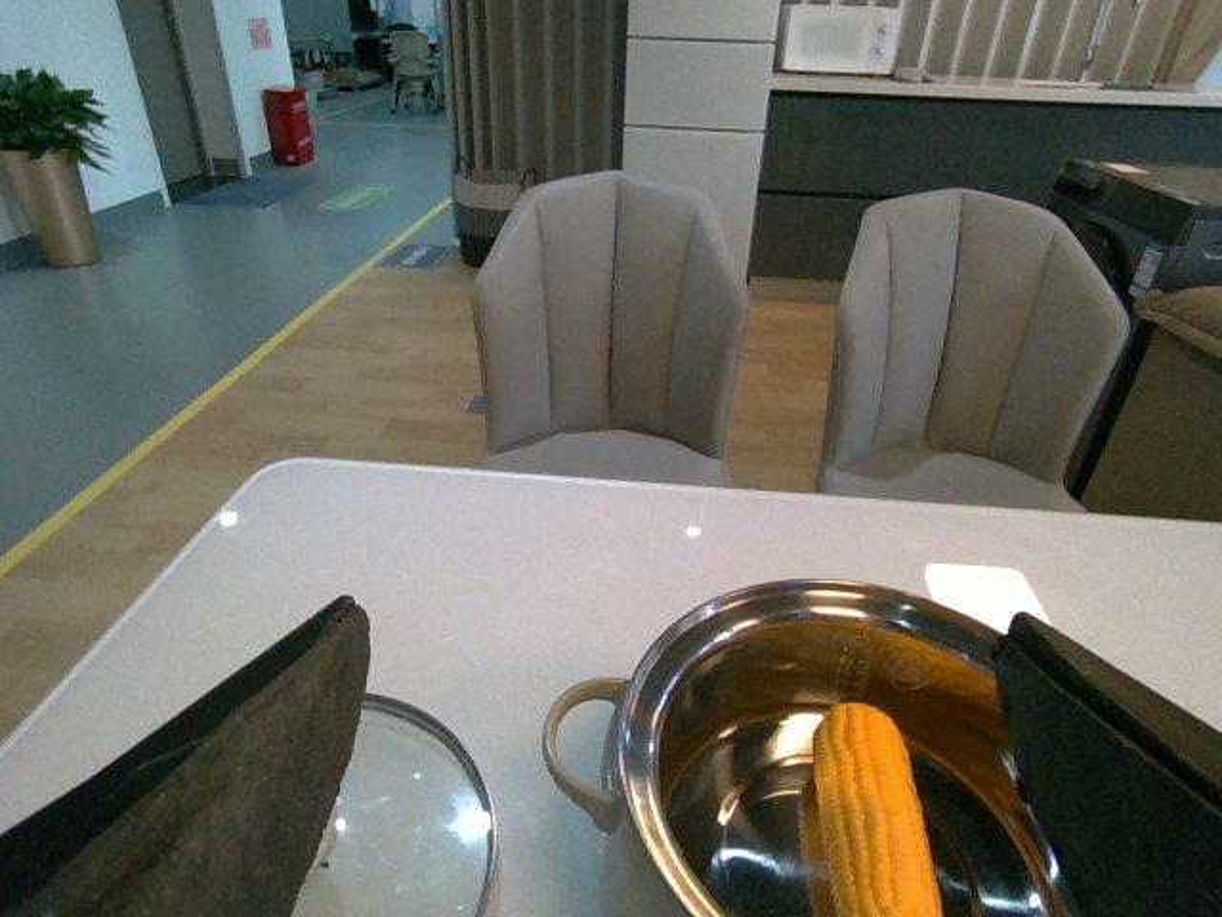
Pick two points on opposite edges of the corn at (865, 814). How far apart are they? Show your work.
True size ≈ 4.8 cm
Edge pixels: (817, 824), (920, 803)
Apparent size = sqrt((920 - 817)^2 + (824 - 803)^2) = 105 px
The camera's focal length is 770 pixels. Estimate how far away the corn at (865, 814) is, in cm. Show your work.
Depth = focal length * true size / apparent size = 770 * 4.8 / 105 = 35.2 cm
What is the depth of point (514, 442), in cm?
144.9
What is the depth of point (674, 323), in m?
1.359
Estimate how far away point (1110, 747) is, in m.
0.079
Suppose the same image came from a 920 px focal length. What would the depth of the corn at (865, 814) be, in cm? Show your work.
Depth = focal length * true size / apparent size = 920 * 4.8 / 105 = 42.1 cm
